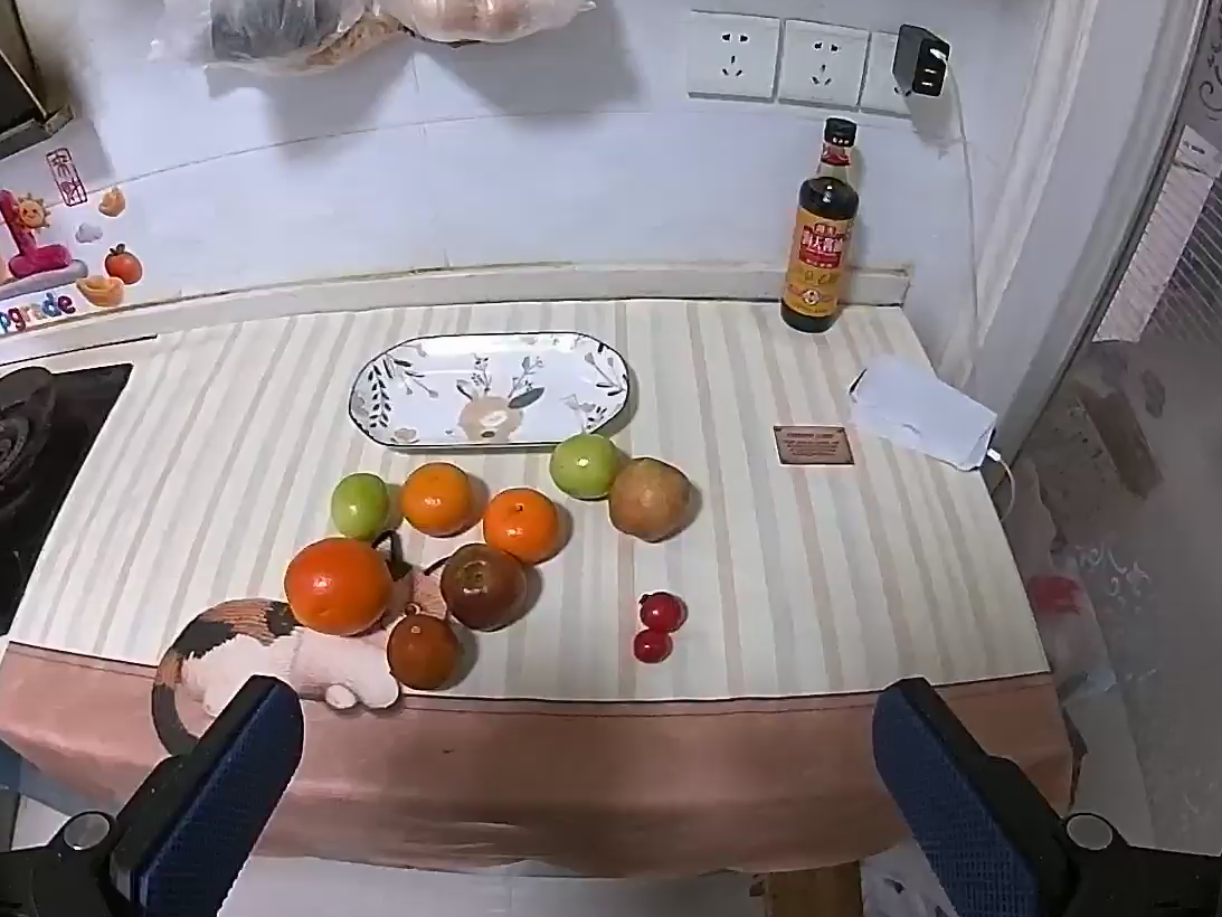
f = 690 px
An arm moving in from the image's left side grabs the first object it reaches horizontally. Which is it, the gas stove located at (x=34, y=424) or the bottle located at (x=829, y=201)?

the gas stove

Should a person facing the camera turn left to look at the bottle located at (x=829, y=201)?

yes

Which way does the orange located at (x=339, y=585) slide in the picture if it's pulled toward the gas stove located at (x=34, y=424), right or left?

left

